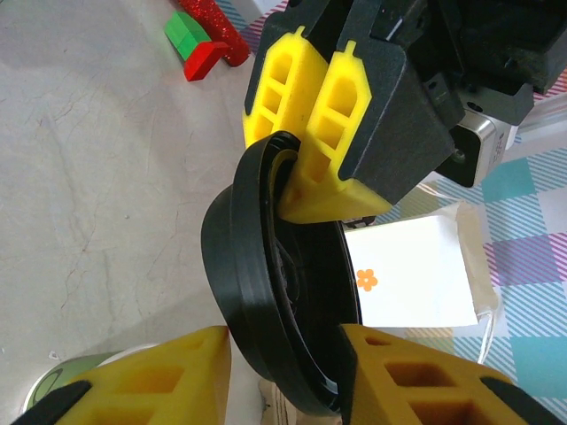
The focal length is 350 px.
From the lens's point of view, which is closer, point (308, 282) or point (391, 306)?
point (308, 282)

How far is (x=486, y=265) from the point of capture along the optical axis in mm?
453

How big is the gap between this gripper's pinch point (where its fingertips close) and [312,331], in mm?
47

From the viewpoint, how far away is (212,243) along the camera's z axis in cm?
9.4

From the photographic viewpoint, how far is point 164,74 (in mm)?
433

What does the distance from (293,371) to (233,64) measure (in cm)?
53.0

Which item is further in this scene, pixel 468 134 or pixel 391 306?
pixel 391 306

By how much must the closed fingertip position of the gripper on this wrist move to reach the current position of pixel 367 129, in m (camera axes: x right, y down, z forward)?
(0.023, -0.059, 0.005)

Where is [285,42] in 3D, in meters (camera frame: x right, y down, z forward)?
(0.002, -0.059, 0.119)

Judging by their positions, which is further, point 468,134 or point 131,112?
point 131,112

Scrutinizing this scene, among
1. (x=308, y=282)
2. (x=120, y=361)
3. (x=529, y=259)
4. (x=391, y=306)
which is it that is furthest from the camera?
(x=529, y=259)

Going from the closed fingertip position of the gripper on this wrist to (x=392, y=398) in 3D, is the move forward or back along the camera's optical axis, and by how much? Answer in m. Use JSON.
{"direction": "back", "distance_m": 0.036}

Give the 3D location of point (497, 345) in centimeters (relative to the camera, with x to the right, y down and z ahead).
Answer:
(36.6, 22.2, 57.9)

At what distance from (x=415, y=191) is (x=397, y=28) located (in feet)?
2.568

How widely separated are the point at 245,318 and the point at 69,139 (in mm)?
320

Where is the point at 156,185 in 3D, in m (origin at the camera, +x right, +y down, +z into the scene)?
(-0.138, -0.032, 0.390)

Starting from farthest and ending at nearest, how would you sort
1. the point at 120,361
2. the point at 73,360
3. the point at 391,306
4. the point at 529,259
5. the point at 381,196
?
the point at 529,259 > the point at 391,306 > the point at 73,360 > the point at 381,196 > the point at 120,361

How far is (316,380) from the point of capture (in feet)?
0.282

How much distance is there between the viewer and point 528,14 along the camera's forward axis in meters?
0.092

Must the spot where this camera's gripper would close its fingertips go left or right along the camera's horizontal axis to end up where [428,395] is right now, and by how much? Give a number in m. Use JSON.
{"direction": "right", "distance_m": 0.024}

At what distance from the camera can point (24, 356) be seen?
0.262 m

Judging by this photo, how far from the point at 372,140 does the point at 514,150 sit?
78.4 cm

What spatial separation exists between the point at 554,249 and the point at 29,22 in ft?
2.605

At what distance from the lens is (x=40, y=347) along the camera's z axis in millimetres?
271

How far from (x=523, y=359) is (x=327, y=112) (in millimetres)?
636

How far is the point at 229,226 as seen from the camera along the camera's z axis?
0.089 metres

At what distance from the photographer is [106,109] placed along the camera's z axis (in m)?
0.361
